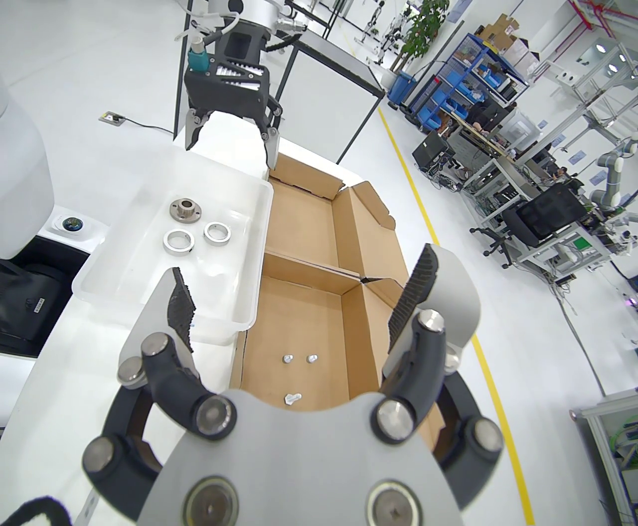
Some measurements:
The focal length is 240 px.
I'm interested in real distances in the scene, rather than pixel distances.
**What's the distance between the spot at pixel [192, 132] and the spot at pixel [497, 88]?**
681.4 centimeters

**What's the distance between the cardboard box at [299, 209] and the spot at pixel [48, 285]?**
67.2 centimeters

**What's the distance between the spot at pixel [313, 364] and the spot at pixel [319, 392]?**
4.4 centimeters

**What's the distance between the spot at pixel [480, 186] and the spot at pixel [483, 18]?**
339.3 centimeters

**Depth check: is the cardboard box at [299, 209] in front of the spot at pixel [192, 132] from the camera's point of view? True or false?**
false

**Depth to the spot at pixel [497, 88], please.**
463.0 centimeters

